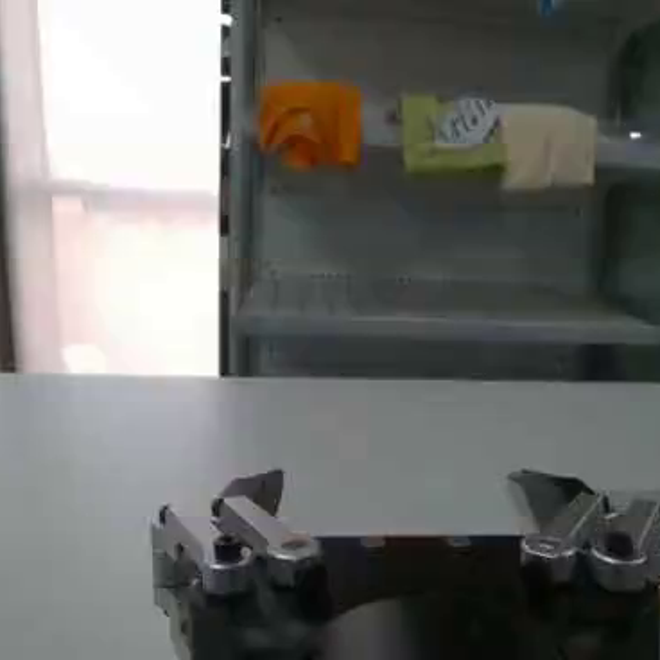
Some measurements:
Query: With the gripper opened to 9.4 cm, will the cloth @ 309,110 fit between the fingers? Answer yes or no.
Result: No.
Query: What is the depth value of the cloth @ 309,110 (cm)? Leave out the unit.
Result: 104.8
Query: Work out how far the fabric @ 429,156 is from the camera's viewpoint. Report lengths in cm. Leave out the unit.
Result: 109.4
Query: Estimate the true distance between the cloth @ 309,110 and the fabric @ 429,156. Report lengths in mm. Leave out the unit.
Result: 233
